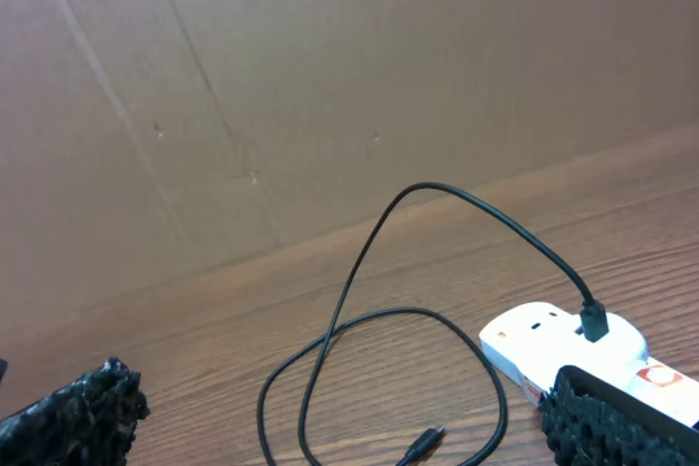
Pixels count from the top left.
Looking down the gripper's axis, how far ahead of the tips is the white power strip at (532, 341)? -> 161 mm
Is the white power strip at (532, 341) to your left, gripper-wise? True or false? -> false
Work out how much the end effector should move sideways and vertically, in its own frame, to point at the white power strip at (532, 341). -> 126 mm right / 118 mm down
